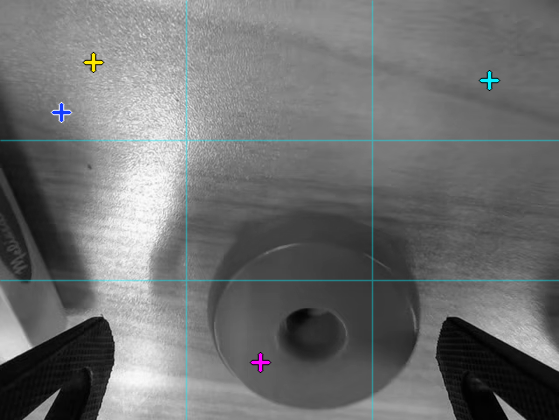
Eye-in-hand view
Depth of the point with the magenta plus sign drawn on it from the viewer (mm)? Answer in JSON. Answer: {"result_mm": 93}
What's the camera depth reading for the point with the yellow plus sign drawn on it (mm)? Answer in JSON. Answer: {"result_mm": 88}
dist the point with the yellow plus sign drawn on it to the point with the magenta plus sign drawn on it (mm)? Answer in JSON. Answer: {"result_mm": 92}
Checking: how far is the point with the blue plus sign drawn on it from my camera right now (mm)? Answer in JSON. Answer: {"result_mm": 93}
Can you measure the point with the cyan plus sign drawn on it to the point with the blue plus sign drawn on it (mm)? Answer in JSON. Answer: {"result_mm": 113}
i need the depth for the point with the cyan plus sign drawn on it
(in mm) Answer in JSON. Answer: {"result_mm": 83}
